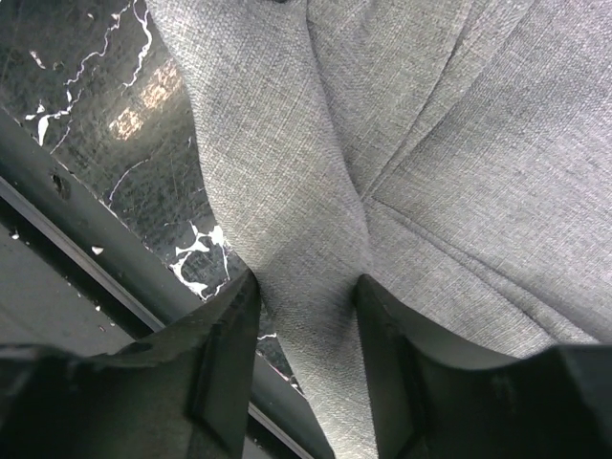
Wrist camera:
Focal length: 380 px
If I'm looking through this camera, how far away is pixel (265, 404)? Approximately 204 millimetres
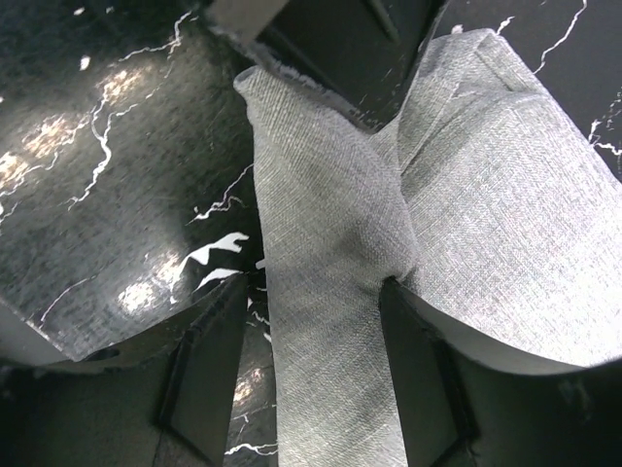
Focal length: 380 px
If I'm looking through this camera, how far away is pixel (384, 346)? Approximately 149 millimetres
